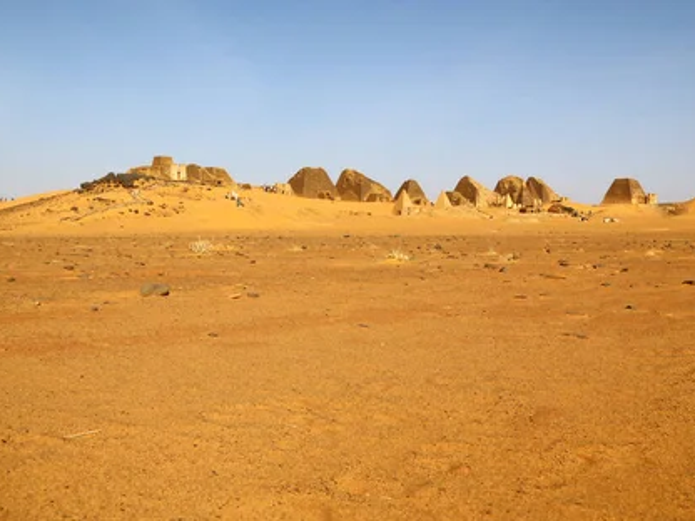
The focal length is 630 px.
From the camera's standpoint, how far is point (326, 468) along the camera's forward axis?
311cm

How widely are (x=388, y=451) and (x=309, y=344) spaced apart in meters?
2.61

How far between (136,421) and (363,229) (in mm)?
30147

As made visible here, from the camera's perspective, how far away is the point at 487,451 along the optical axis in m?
3.28

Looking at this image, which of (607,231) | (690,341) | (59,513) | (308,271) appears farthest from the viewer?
(607,231)

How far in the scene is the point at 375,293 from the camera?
916 cm

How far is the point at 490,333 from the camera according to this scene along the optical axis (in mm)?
6286

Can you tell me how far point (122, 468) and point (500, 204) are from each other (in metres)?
65.1

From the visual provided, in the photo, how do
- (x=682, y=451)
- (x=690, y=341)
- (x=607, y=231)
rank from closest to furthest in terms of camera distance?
1. (x=682, y=451)
2. (x=690, y=341)
3. (x=607, y=231)

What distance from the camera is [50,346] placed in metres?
5.78

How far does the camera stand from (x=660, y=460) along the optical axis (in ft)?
10.2

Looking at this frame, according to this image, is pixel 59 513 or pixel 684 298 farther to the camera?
pixel 684 298

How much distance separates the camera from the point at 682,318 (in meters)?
6.83

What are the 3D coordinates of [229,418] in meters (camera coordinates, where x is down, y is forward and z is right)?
(0.95, 3.84, -0.71)

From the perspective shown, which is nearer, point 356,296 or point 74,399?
point 74,399

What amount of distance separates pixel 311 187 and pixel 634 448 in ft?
197

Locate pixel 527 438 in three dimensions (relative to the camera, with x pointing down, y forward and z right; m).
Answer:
(0.98, 3.44, 0.99)

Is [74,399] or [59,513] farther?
[74,399]

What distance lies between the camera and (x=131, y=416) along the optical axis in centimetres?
387

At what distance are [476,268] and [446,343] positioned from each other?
7020mm

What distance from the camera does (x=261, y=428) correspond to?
366 centimetres

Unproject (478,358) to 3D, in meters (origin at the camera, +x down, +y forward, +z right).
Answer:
(0.82, 5.27, 1.11)

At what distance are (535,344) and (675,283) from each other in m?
5.35
